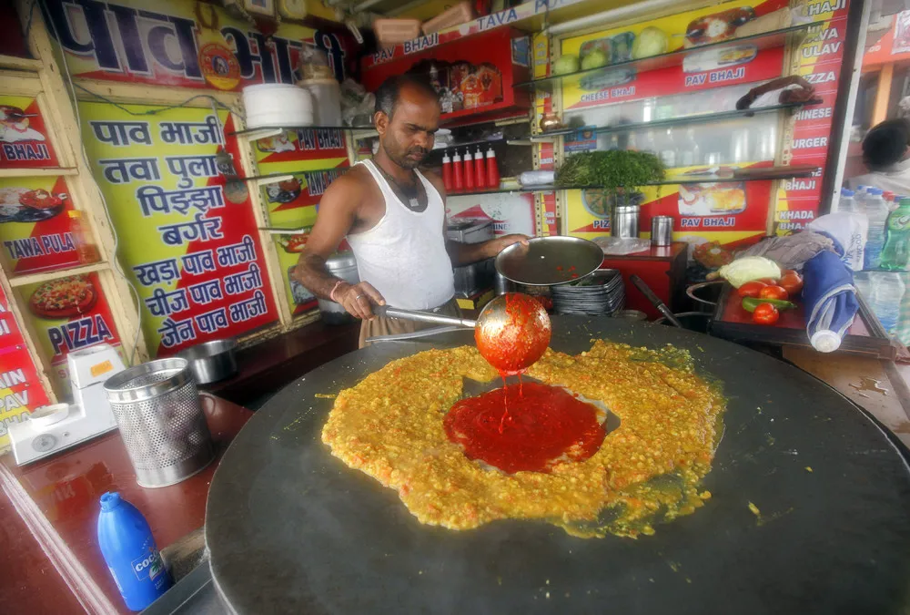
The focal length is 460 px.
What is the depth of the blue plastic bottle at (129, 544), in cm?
120.6
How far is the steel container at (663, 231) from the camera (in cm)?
341.0
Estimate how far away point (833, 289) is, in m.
1.947
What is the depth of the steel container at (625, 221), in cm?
350.2
